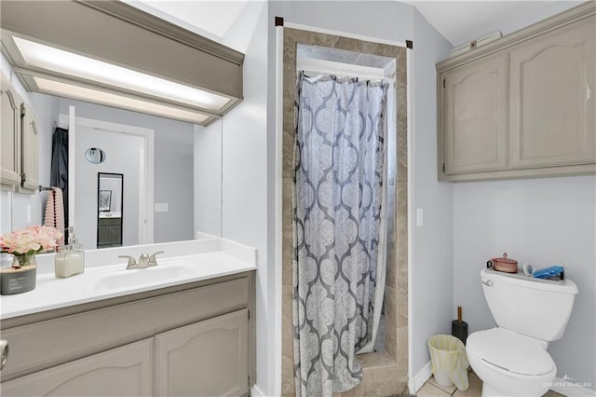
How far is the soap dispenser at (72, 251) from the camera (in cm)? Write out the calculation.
Opposite edges: (70, 227), (70, 277)
Real size ~ 25.4 cm
Size in pixels = 277 - 227 = 50 px
Focal length ~ 270 px
Depth = focal length * real size / size in pixels = 270 * 25.4 / 50 = 137.2 cm
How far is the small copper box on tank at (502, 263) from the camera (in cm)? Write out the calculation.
Opposite edges: (486, 262), (518, 267)
Real size ~ 22.1 cm
Size in pixels = sqrt((518 - 486)**2 + (267 - 262)**2) = 32 px
Depth = focal length * real size / size in pixels = 270 * 22.1 / 32 = 186.5 cm
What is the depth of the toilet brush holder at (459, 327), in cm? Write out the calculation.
Opposite edges: (459, 305), (459, 340)
Real size ~ 26.7 cm
Size in pixels = 340 - 305 = 35 px
Depth = focal length * real size / size in pixels = 270 * 26.7 / 35 = 206.0 cm
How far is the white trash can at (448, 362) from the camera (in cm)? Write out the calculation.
Opposite edges: (450, 334), (459, 390)
Real size ~ 37.4 cm
Size in pixels = sqrt((459 - 450)**2 + (390 - 334)**2) = 57 px
Depth = focal length * real size / size in pixels = 270 * 37.4 / 57 = 177.2 cm
